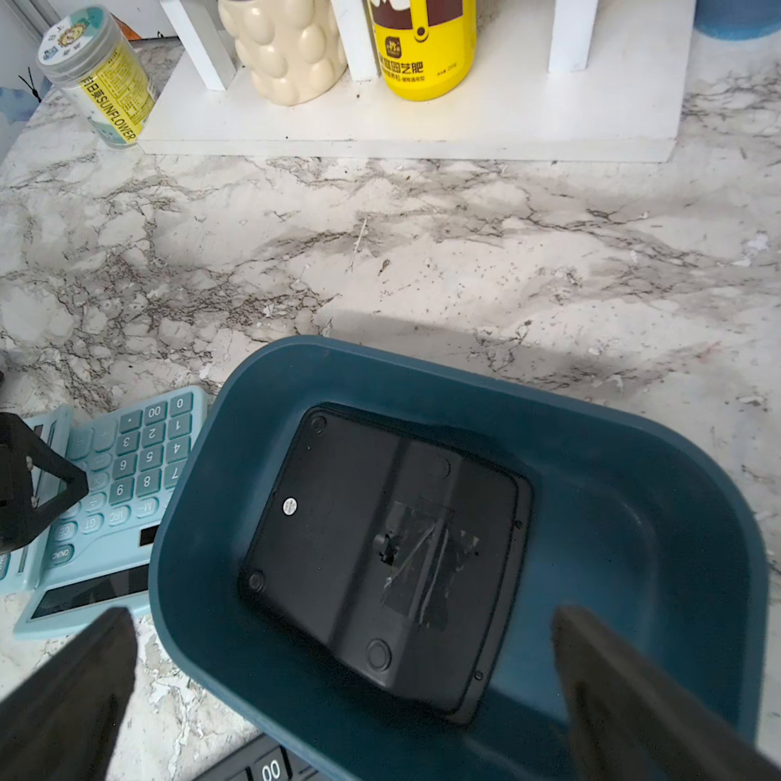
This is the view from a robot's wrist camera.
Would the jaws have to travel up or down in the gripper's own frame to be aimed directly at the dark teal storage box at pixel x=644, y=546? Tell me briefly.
You'd move down.
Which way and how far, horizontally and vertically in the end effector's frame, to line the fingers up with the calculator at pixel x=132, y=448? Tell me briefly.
You'd move 14.4 cm to the left and 8.6 cm down.
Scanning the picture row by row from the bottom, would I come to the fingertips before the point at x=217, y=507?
Yes.
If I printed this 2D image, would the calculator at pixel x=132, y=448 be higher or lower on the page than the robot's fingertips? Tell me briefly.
The calculator at pixel x=132, y=448 is higher in the 2D image.
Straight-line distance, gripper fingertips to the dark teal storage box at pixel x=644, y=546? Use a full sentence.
The separation between the fingertips and the dark teal storage box at pixel x=644, y=546 measures 19.6 cm.
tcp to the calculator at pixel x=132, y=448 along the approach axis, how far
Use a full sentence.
The fingertips would draw even with the calculator at pixel x=132, y=448 after a forward move of 19.5 cm.
